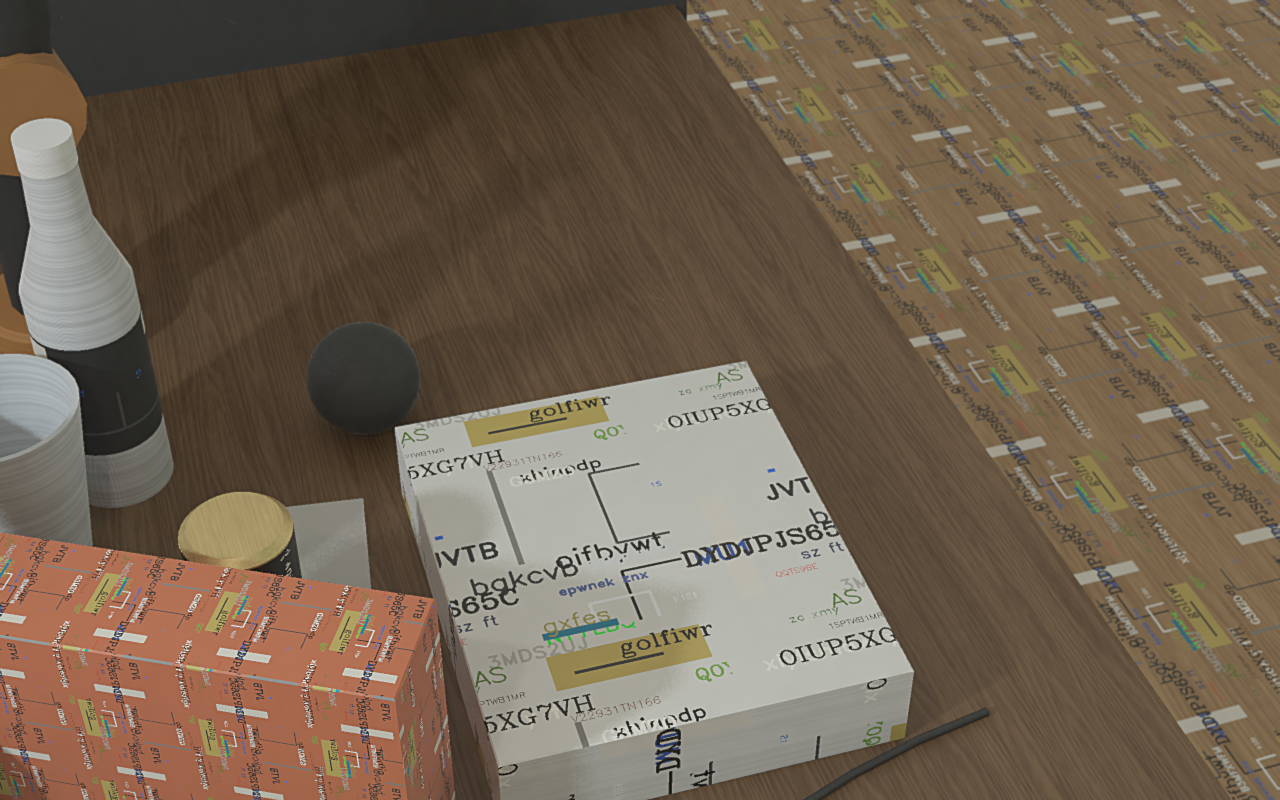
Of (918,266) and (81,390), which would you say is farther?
(918,266)

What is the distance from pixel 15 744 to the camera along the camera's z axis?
85.3 cm

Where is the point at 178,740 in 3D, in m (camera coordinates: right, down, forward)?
(-0.201, 0.148, 0.826)

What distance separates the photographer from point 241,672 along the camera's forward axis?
31.06 inches

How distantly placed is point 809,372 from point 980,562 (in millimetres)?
186

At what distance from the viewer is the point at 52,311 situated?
1.00m

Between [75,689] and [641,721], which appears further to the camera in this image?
[641,721]

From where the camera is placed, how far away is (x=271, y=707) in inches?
31.40

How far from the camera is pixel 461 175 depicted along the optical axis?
4.425 ft

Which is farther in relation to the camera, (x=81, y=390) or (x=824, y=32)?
(x=824, y=32)

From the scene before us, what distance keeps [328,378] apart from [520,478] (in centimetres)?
14.2

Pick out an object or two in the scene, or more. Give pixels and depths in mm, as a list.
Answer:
- box [645,591]: 965 mm
- ball [363,378]: 1090 mm

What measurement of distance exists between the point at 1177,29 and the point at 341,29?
2.14 m

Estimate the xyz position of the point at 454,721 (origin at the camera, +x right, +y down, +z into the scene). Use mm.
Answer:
(-94, 163, 966)

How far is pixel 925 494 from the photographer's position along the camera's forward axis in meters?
1.10

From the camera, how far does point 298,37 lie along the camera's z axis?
1.45m

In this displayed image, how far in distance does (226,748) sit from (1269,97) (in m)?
2.63

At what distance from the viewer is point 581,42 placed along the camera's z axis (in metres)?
1.49
